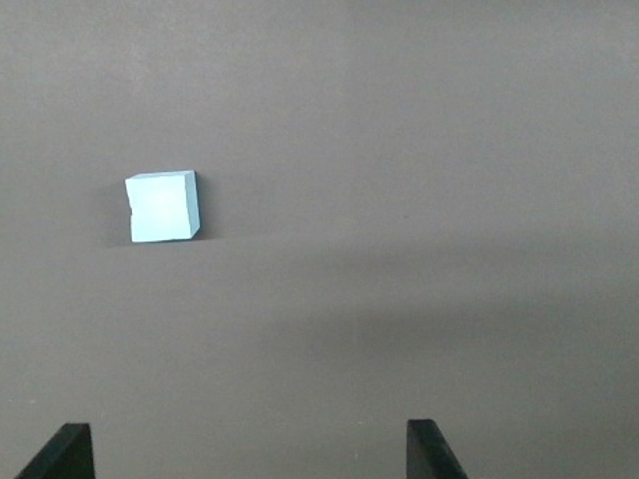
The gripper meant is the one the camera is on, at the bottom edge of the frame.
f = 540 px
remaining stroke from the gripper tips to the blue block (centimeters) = 36
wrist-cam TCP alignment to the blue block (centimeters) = left 11, then up 8
